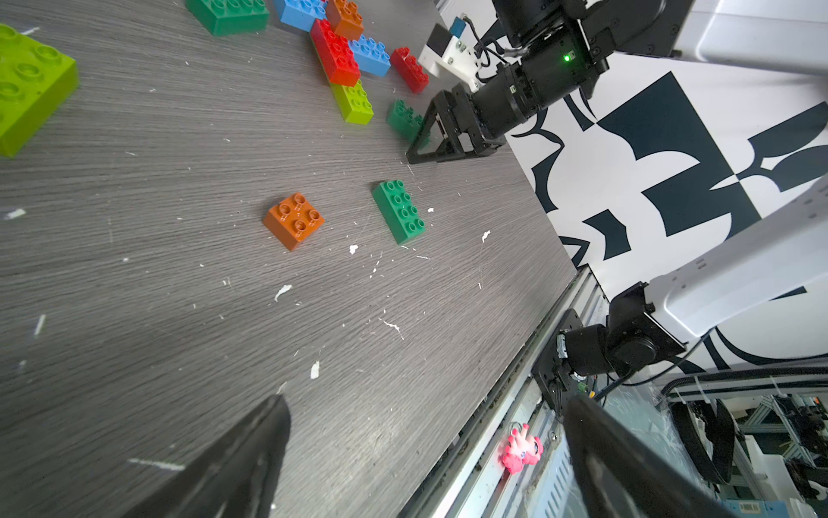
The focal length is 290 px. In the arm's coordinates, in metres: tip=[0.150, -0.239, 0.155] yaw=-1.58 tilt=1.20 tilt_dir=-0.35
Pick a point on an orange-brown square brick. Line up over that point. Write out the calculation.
Orange-brown square brick: pixel (291, 220)
Spot straight below the gripper: (280, 436)
Gap right in the picture ≈ -0.034 m (measured in the arm's xy plane; from this camera angle, the point appears right of the landing spot)
Gap up in the picture ≈ 0.136 m
Picture right, in the arm's axes = (cos(yaw), sin(yaw)) = (cos(-1.58), sin(-1.58)) = (-0.009, -1.000)
Picture up, in the arm's axes = (-sin(yaw), cos(yaw)) = (1.000, -0.009)
Move = gap right × picture right + gap up × picture up = -0.034 × (-0.009, -1.000) + 0.136 × (1.000, -0.009) = (0.136, 0.033) m
New position = tip + move = (0.150, -0.239) + (0.136, 0.033) = (0.286, -0.206) m
Distance to move = √(0.136² + 0.033²) = 0.140 m
Lined up before moving (within 0.02 m)? 0.140 ≥ 0.02, so no
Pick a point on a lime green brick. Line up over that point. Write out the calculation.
Lime green brick: pixel (352, 98)
Spot straight below the gripper: (280, 436)
Gap right in the picture ≈ -0.013 m (measured in the arm's xy plane; from this camera angle, the point appears right of the landing spot)
Gap up in the picture ≈ 0.314 m
Picture right, in the arm's axes = (cos(yaw), sin(yaw)) = (cos(-1.58), sin(-1.58)) = (-0.009, -1.000)
Picture up, in the arm's axes = (-sin(yaw), cos(yaw)) = (1.000, -0.009)
Move = gap right × picture right + gap up × picture up = -0.013 × (-0.009, -1.000) + 0.314 × (1.000, -0.009) = (0.314, 0.010) m
New position = tip + move = (0.150, -0.239) + (0.314, 0.010) = (0.464, -0.229) m
Distance to move = √(0.314² + 0.010²) = 0.314 m
Lined up before moving (within 0.02 m)? 0.314 ≥ 0.02, so no
